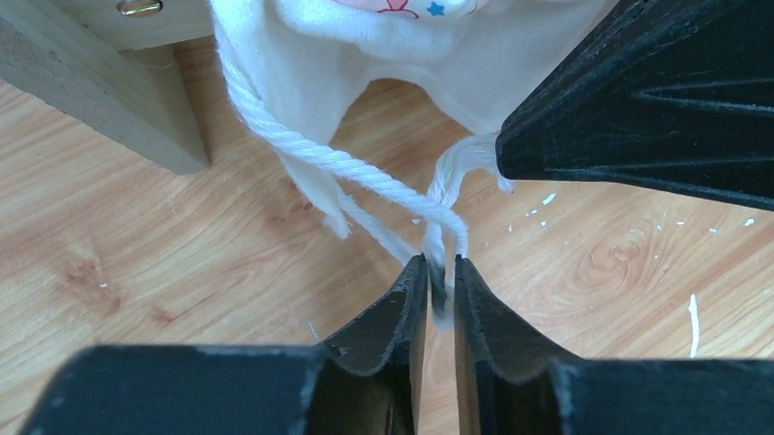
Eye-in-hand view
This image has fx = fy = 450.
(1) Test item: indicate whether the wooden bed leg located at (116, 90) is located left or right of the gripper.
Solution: Left
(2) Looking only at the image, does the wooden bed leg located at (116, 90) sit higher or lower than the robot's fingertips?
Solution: Higher
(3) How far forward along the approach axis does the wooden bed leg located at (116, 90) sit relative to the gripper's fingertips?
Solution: 1.7 centimeters
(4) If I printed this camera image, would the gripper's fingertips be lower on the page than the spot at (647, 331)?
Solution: No
